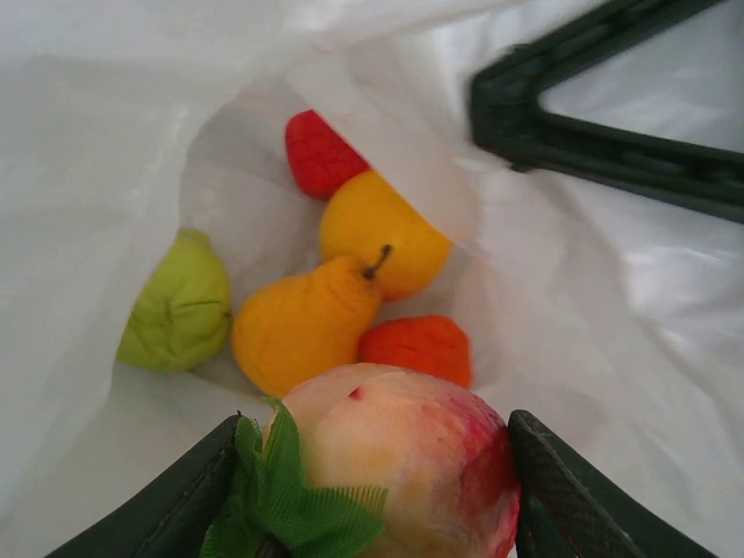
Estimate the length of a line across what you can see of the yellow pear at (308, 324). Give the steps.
Physical span: about 8.1 cm
Endpoints: (236, 359), (380, 290)
Apparent span = sqrt((380 - 236)^2 + (359 - 290)^2) = 160 px
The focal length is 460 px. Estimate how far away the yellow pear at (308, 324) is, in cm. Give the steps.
Distance from the camera = focal length * physical span / apparent span = 460 * 8.1 / 160 = 23.3 cm
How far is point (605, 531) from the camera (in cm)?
5.5
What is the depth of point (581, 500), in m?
0.06
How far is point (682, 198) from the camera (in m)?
0.08
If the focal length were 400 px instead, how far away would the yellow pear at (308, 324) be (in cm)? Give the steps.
Distance from the camera = focal length * physical span / apparent span = 400 * 8.1 / 160 = 20.2 cm
